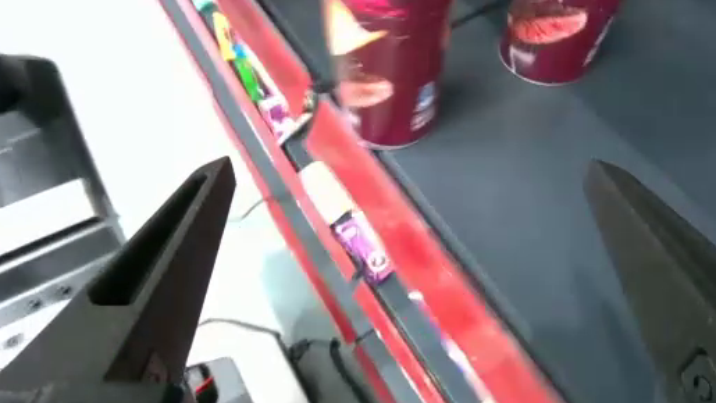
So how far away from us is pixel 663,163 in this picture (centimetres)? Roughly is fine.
28 cm
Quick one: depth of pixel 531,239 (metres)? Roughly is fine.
0.26 m
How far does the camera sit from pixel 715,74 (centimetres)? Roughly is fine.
31 cm
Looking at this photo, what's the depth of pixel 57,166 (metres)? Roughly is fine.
0.48 m
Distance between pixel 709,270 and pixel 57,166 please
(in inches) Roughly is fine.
21 in
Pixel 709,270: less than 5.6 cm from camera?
nope
